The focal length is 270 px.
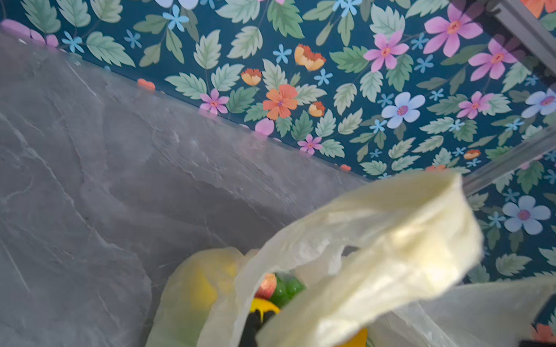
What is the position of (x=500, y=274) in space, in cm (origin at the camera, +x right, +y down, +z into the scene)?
(54.0, 23.1, 68.3)

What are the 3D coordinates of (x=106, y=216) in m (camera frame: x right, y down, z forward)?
(-0.219, 0.051, 0.330)

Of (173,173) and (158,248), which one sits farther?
(173,173)

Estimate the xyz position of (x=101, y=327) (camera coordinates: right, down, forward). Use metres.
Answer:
(-0.185, 0.151, 0.270)

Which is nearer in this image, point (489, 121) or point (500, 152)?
point (489, 121)

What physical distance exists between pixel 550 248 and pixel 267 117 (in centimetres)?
68.1

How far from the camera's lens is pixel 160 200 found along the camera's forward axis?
38.1 cm

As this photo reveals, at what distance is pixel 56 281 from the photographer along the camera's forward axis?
270mm

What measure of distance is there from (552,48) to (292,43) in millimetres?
442

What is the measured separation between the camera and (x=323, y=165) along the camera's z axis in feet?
2.123

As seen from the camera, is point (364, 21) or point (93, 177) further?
point (364, 21)

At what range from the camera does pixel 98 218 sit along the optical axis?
32.4cm

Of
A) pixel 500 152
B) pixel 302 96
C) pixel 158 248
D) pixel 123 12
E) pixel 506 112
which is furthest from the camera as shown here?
pixel 500 152

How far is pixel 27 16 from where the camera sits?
41.0 centimetres

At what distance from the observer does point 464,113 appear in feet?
2.046

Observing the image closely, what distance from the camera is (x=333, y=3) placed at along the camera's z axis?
1.442 ft

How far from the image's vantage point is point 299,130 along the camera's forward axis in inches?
24.53

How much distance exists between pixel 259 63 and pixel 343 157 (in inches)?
12.61

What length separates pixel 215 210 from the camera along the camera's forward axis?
421 millimetres

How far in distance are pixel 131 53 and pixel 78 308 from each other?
39.2 centimetres

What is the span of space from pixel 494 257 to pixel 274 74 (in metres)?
0.693

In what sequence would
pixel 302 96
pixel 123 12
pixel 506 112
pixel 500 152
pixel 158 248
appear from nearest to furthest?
pixel 158 248, pixel 123 12, pixel 302 96, pixel 506 112, pixel 500 152

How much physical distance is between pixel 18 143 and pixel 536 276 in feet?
3.231
